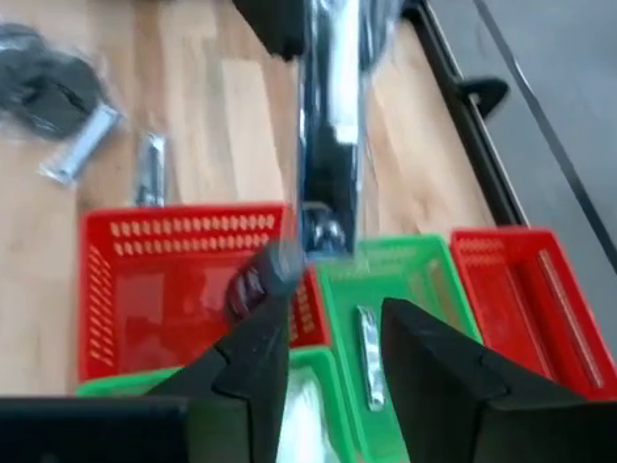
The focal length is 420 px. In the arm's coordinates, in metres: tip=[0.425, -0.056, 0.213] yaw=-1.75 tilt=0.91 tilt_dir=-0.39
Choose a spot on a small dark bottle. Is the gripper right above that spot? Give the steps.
Small dark bottle: pixel (270, 276)
Where the gripper would land: (228, 416)
Error right in the picture: about 0.005 m
Error up in the picture: about 0.062 m
Picture right, in the arm's axes = (cos(yaw), sin(yaw)) = (cos(-1.75), sin(-1.75)) = (-0.178, -0.984)
Picture up, in the arm's axes = (-sin(yaw), cos(yaw)) = (0.984, -0.178)
Move = error right * picture right + error up * picture up = 0.005 * (-0.178, -0.984) + 0.062 * (0.984, -0.178) = (0.060, -0.016) m
Target = tip + move = (0.425, -0.056) + (0.060, -0.016) = (0.485, -0.072) m
Length of the move = sqrt(0.060^2 + (-0.016)^2) = 0.062 m
Lined up (within 0.02 m)? 0.062 >= 0.02, so no
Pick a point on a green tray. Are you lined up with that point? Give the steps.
Green tray: pixel (401, 268)
Where the gripper would land: (228, 416)
Error right in the picture: about 0.136 m
Error up in the picture: about 0.122 m
Picture right, in the arm's axes = (cos(yaw), sin(yaw)) = (cos(-1.75), sin(-1.75)) = (-0.178, -0.984)
Picture up, in the arm's axes = (-sin(yaw), cos(yaw)) = (0.984, -0.178)
Move = error right * picture right + error up * picture up = 0.136 * (-0.178, -0.984) + 0.122 * (0.984, -0.178) = (0.096, -0.156) m
Target = tip + move = (0.425, -0.056) + (0.096, -0.156) = (0.521, -0.212) m
Length of the move = sqrt(0.096^2 + (-0.156)^2) = 0.183 m
Lined up (within 0.02 m)? 0.183 >= 0.02, so no
